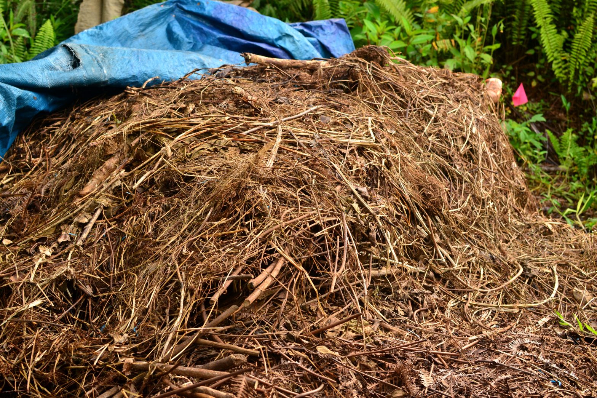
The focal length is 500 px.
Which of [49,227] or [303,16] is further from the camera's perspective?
[303,16]

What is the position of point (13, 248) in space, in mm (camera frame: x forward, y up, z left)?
(2154, -213, 1237)

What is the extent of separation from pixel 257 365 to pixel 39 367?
0.78 m

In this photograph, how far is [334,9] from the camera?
4559 millimetres

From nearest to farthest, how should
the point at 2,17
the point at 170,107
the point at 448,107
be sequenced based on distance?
1. the point at 170,107
2. the point at 448,107
3. the point at 2,17

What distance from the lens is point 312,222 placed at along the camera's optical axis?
2.06m

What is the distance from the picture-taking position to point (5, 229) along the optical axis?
2.29 metres

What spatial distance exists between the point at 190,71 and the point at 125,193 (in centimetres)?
128

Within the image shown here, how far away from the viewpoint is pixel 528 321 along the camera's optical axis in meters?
2.31

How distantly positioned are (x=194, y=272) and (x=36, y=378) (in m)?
0.65

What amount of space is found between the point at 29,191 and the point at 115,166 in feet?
1.87

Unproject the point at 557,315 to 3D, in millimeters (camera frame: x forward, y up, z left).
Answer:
(2393, -562, -1249)

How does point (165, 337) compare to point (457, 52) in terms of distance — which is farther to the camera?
point (457, 52)

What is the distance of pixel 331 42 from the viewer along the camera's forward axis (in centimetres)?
391

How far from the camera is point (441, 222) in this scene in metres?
2.51

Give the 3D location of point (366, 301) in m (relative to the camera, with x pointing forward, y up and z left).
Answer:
(1.95, -0.41, -0.27)

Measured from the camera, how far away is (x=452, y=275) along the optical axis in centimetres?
239

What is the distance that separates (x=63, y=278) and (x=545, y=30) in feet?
14.2

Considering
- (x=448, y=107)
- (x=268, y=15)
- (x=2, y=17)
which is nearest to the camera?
(x=448, y=107)

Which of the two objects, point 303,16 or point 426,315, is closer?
point 426,315

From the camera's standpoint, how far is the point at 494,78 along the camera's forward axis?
4176 millimetres

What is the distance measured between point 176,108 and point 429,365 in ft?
5.70

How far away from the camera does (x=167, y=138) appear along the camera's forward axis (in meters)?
2.37
